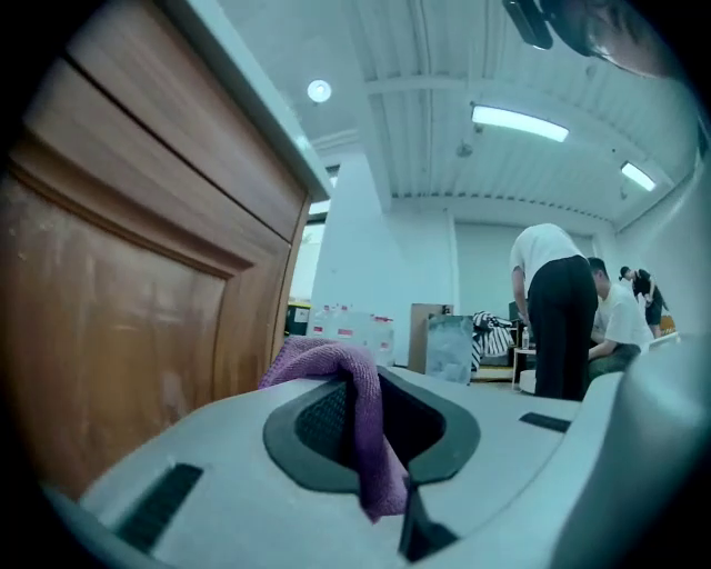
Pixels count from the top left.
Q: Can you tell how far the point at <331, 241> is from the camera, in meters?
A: 3.111
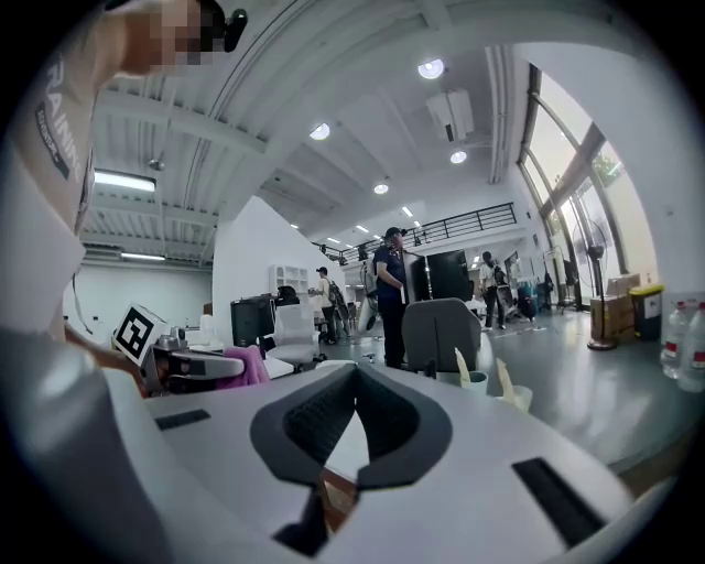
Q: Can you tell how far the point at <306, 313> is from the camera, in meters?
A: 1.792
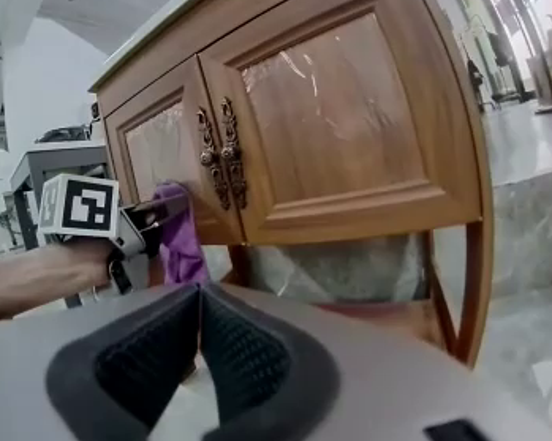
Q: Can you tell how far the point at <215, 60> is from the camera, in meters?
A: 0.266
